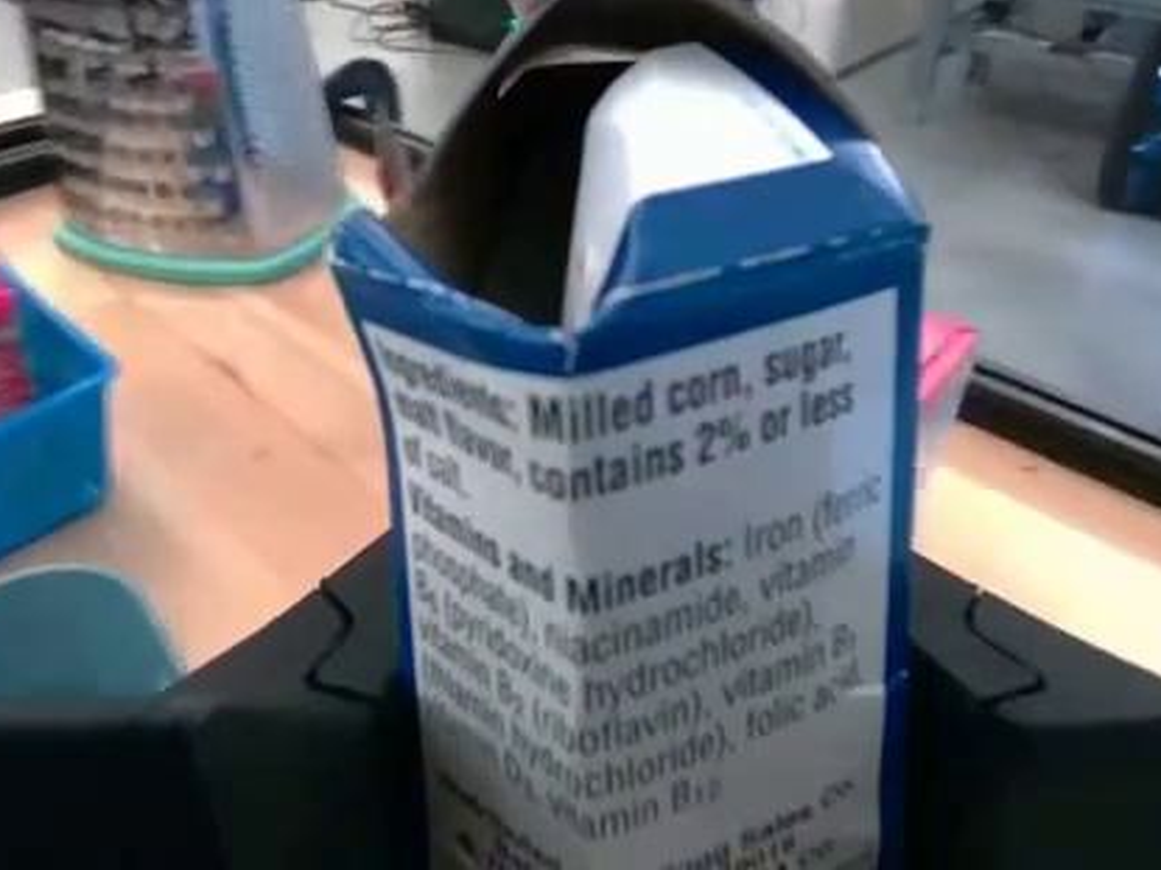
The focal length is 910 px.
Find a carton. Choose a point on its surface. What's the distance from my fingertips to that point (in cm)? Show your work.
Where the fingertips would meet: at (631, 516), depth: about 10.9 cm
Carton: at (653, 454), depth: about 5.0 cm
Forward = object depth - fingertip depth = 5.0 - 10.9 = -5.9 cm
Right of the fingertips: about -0.5 cm
Down from the fingertips: about -1.3 cm
Straight-line distance = sqrt(forward^2 + right^2 + down^2) = sqrt((-5.9)^2 + (-0.5)^2 + (-1.3)^2) = 6.1 cm
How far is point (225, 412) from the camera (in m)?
0.378
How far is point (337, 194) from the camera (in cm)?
50.3
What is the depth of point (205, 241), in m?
0.457
